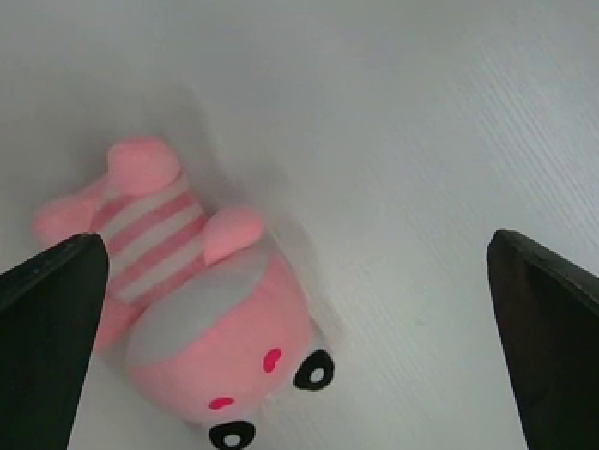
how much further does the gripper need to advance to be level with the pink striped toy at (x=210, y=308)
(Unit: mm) Approximately 103 mm.
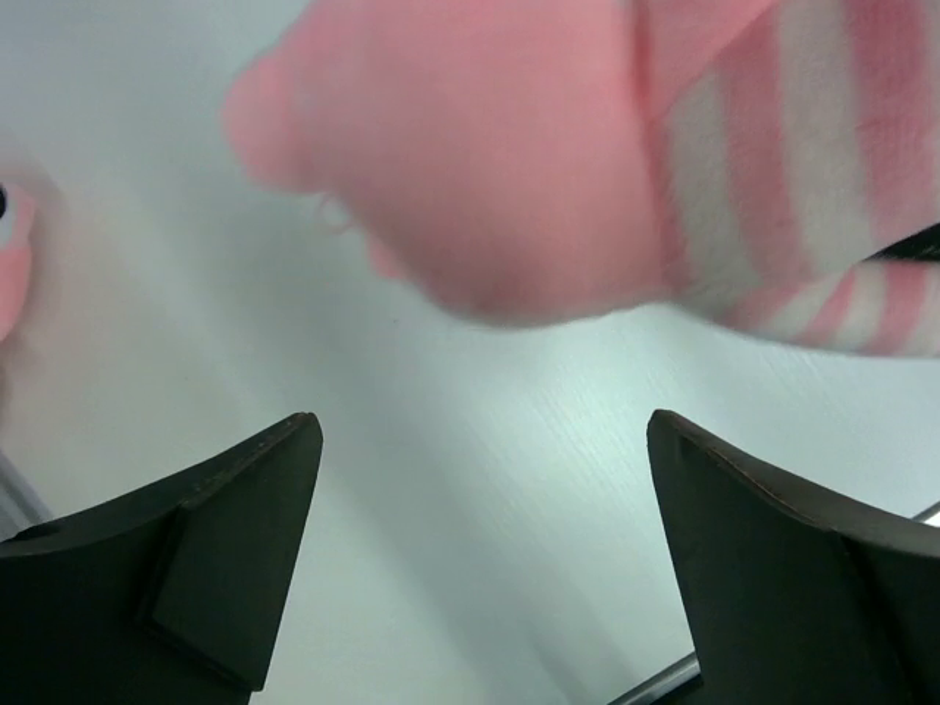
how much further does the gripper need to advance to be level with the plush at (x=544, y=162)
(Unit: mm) Approximately 12 mm.
